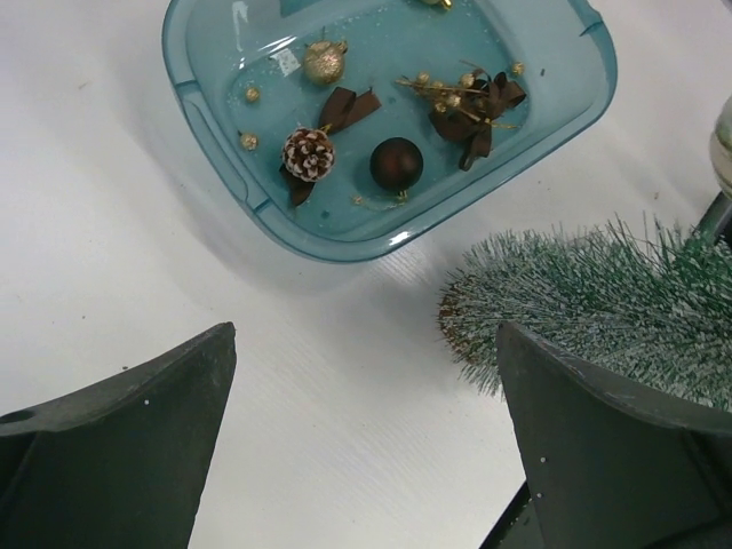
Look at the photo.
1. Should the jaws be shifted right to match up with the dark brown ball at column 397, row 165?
Yes.
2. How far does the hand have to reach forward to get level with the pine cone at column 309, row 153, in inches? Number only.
9.3
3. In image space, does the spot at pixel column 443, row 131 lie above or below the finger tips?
Above.
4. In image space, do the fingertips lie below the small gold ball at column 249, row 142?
Yes.
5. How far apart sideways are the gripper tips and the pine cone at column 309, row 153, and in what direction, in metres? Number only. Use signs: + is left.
0.048
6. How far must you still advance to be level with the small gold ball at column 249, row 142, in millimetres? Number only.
257
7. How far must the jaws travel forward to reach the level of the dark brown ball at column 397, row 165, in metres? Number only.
0.236
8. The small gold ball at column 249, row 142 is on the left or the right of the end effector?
left
